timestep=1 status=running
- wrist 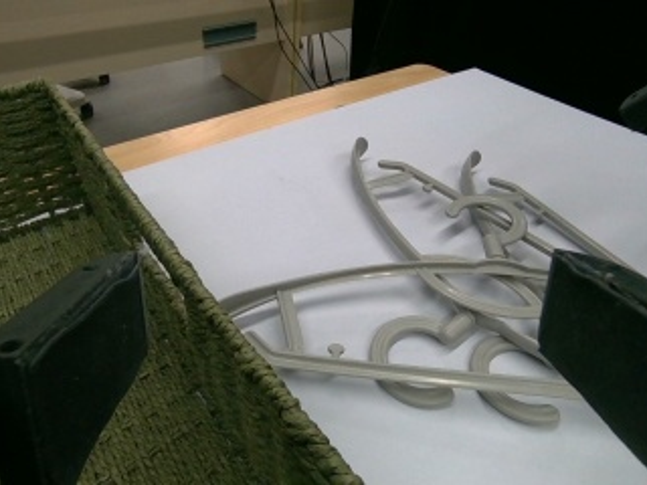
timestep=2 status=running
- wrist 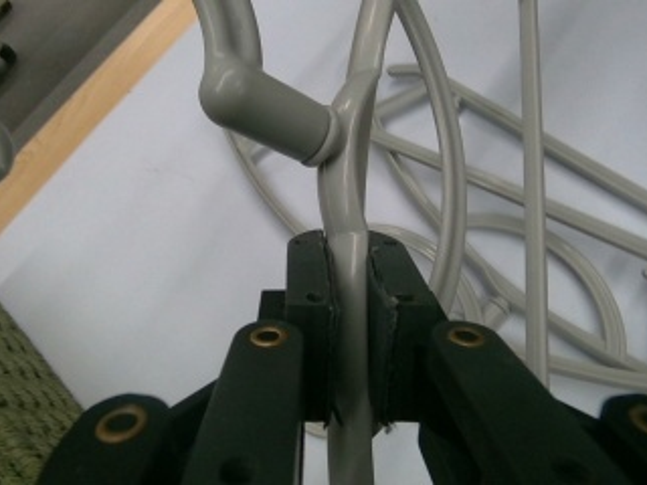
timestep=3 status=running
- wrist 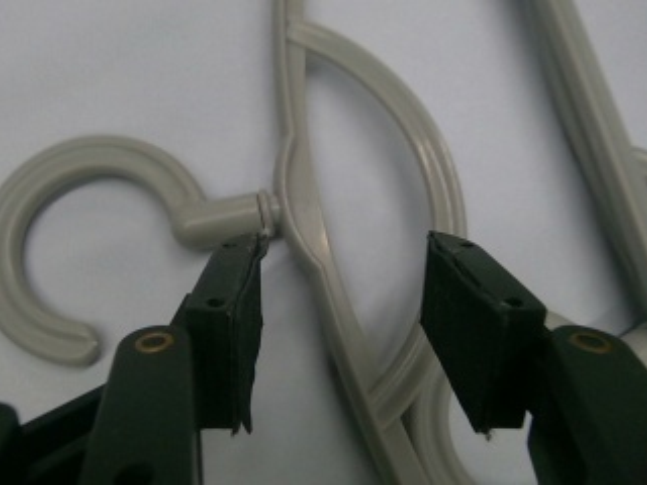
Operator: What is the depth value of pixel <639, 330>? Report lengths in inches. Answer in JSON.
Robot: {"answer_in": 5.3}
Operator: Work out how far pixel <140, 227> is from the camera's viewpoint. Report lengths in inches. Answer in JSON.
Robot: {"answer_in": 4.9}
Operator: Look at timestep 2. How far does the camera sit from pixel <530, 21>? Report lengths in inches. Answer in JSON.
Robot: {"answer_in": 13.3}
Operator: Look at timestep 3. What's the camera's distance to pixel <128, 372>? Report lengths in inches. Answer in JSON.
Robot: {"answer_in": 2.3}
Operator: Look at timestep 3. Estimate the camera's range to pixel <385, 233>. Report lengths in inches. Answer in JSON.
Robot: {"answer_in": 5.3}
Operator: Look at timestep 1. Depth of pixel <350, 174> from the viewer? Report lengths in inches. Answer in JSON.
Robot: {"answer_in": 17.8}
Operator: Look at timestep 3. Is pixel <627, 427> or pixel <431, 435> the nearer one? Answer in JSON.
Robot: {"answer": "pixel <627, 427>"}
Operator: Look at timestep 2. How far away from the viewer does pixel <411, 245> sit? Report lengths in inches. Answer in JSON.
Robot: {"answer_in": 11.3}
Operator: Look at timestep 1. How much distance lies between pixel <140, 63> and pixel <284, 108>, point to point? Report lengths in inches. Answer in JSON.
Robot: {"answer_in": 40.0}
